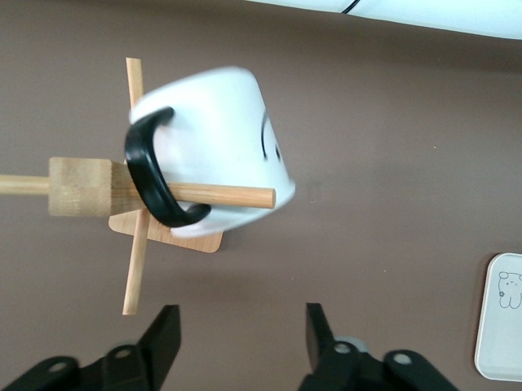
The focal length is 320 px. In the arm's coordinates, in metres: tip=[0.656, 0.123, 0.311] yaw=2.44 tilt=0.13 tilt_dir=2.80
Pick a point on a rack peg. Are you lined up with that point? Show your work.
Rack peg: pixel (220, 196)
Where the gripper would land: (231, 231)
Gap right in the picture ≈ -0.010 m
Gap up in the picture ≈ 0.064 m
Picture right, in the arm's axes = (cos(yaw), sin(yaw)) = (cos(2.44), sin(2.44)) = (-0.764, 0.645)
Picture up, in the arm's axes = (-sin(yaw), cos(yaw)) = (-0.645, -0.764)
Move = gap right × picture right + gap up × picture up = -0.010 × (-0.764, 0.645) + 0.064 × (-0.645, -0.764) = (-0.034, -0.055) m
Goal = tip + move = (0.656, 0.123) + (-0.034, -0.055) = (0.622, 0.068) m
Distance to move = √((-0.034)² + (-0.055)²) = 0.065 m
Lined up (within 0.02 m)? 0.065 ≥ 0.02, so no
